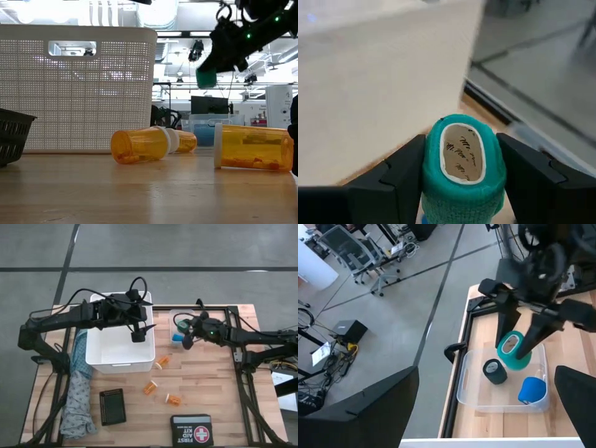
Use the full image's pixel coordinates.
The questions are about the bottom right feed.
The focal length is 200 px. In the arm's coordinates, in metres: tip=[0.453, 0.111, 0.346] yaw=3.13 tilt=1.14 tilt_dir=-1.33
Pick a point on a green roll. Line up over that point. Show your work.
Green roll: at (511, 349)
Where the gripper would land: (544, 438)
Gap right in the image ~ -0.021 m
Gap up in the image ~ 0.132 m
Image right, in the arm's axes = (cos(yaw), sin(yaw)) = (cos(3.13), sin(3.13)) = (-1.000, 0.012)
Image up, in the arm's axes = (-sin(yaw), cos(yaw)) = (-0.012, -1.000)
Move = gap right * image right + gap up * image up = -0.021 * (-1.000, 0.012) + 0.132 * (-0.012, -1.000) = (0.019, -0.132) m
Target = tip + move = (0.453, 0.111) + (0.019, -0.132) = (0.472, -0.021) m
Length of the move = sqrt(0.019**2 + (-0.132)**2) = 0.133 m
Lined up before the move (within 0.02 m)? 0.133 >= 0.02, so no
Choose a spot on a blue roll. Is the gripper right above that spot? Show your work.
Blue roll: at (531, 392)
Where the gripper would land: (544, 438)
Gap right in the image ~ -0.032 m
Gap up in the image ~ 0.136 m
Image right, in the arm's axes = (cos(yaw), sin(yaw)) = (cos(3.13), sin(3.13)) = (-1.000, 0.012)
Image up, in the arm's axes = (-sin(yaw), cos(yaw)) = (-0.012, -1.000)
Move = gap right * image right + gap up * image up = -0.032 * (-1.000, 0.012) + 0.136 * (-0.012, -1.000) = (0.030, -0.136) m
Target = tip + move = (0.453, 0.111) + (0.030, -0.136) = (0.483, -0.025) m
Length of the move = sqrt(0.030**2 + (-0.136)**2) = 0.139 m
Lined up (within 0.02 m)? 0.139 >= 0.02, so no
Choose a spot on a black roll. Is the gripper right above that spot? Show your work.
Black roll: at (494, 371)
Where the gripper would land: (544, 438)
Gap right in the image ~ -0.102 m
Gap up in the image ~ 0.194 m
Image right, in the arm's axes = (cos(yaw), sin(yaw)) = (cos(3.13), sin(3.13)) = (-1.000, 0.012)
Image up, in the arm's axes = (-sin(yaw), cos(yaw)) = (-0.012, -1.000)
Move = gap right * image right + gap up * image up = -0.102 * (-1.000, 0.012) + 0.194 * (-0.012, -1.000) = (0.100, -0.195) m
Target = tip + move = (0.453, 0.111) + (0.100, -0.195) = (0.553, -0.084) m
Length of the move = sqrt(0.100**2 + (-0.195)**2) = 0.219 m
Lined up (within 0.02 m)? 0.219 >= 0.02, so no
